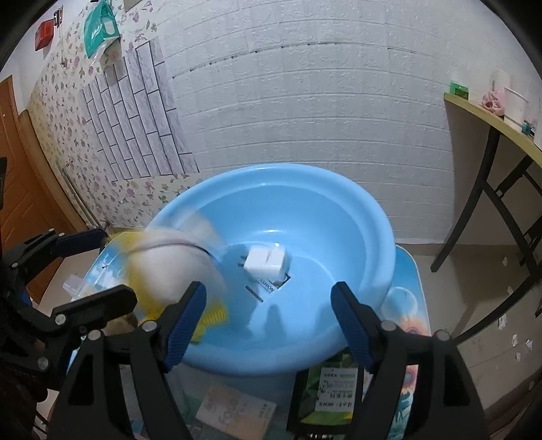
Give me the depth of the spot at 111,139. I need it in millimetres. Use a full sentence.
From the viewpoint of this photo, the spot at 111,139 is 742 mm away.

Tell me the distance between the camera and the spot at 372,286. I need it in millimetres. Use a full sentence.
Along the camera's viewing axis, the spot at 372,286 is 128 mm out.

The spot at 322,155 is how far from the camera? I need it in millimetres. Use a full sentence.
From the look of it, the spot at 322,155 is 637 mm from the camera.

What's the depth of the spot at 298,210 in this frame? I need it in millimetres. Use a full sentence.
From the look of it, the spot at 298,210 is 275 mm from the camera.

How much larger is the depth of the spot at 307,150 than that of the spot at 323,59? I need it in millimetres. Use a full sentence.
The spot at 307,150 sits deeper in the scene than the spot at 323,59, by 220 mm.

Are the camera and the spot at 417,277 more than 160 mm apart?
yes

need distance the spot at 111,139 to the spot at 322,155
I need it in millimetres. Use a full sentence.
From the spot at 111,139 to the spot at 322,155 it is 977 mm.

